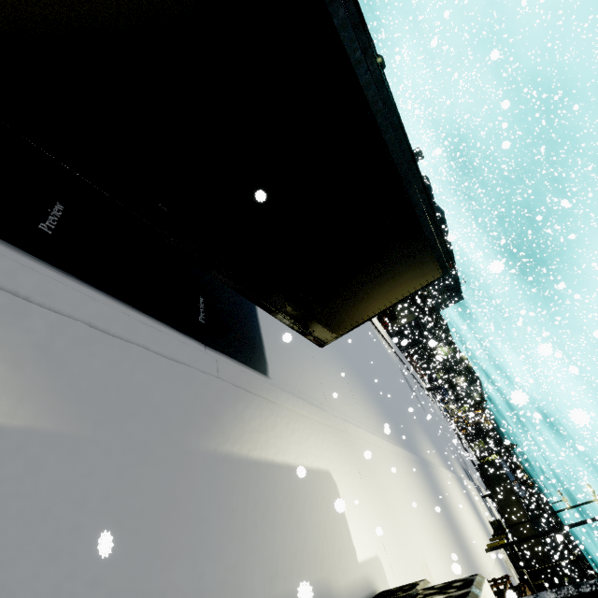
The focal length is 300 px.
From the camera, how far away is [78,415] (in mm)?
2613

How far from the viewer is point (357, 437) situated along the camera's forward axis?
870cm

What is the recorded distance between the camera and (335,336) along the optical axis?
587cm

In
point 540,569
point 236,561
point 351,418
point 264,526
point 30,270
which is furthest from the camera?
point 540,569

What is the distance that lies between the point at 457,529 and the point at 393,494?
9.00 m

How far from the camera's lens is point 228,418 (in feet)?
14.1

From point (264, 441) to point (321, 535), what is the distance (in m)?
1.77

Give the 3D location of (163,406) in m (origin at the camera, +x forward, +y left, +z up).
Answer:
(3.43, 1.55, -1.24)

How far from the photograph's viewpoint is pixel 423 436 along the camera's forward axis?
22953 millimetres

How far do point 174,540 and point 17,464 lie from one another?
1.51 m

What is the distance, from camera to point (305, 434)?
6.02 m

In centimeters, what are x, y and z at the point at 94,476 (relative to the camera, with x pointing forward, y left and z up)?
(248, 169, -148)

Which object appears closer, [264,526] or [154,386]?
[154,386]

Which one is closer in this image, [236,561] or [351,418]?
[236,561]

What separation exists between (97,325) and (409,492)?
11494mm

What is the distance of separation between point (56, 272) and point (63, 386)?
144cm

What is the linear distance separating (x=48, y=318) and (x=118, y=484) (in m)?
1.65

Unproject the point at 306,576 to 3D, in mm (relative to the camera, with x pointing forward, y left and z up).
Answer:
(4004, -106, -3710)

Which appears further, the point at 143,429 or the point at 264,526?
the point at 264,526

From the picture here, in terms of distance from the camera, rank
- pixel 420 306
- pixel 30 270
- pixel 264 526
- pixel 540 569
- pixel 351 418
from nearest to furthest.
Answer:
pixel 30 270 → pixel 264 526 → pixel 351 418 → pixel 540 569 → pixel 420 306

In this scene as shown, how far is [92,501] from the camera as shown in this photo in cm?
238

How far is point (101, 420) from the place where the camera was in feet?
9.04

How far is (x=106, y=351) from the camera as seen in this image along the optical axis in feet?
10.3
